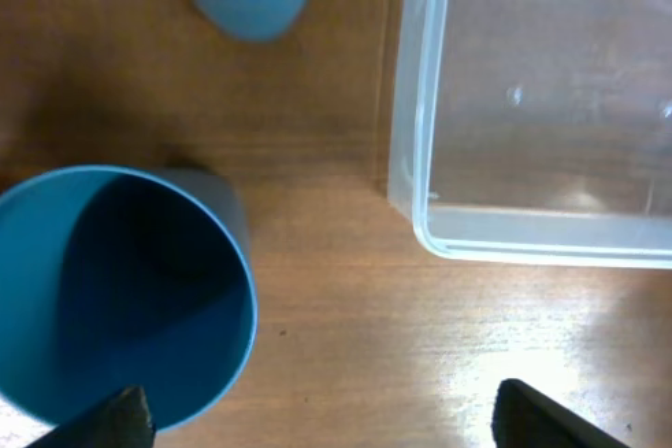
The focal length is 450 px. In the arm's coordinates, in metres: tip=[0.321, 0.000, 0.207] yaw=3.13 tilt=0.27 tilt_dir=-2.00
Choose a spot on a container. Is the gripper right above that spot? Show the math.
Container: at (576, 150)
Where the gripper would land: (290, 231)
Gap right in the image ≈ 0.208 m
Gap up in the image ≈ 0.057 m
Image right, in the arm's axes = (cos(yaw), sin(yaw)) = (cos(3.13), sin(3.13)) = (-1.000, 0.012)
Image up, in the arm's axes = (-sin(yaw), cos(yaw)) = (-0.012, -1.000)
Move = gap right · image right + gap up · image up = 0.208 · (-1.000, 0.012) + 0.057 · (-0.012, -1.000) = (-0.209, -0.055) m
Goal = tip + move = (0.321, 0.000) + (-0.209, -0.055) = (0.112, -0.055) m
Length of the move = √((-0.209)² + (-0.055)²) = 0.216 m
Lined up (within 0.02 m)? 0.216 ≥ 0.02, so no
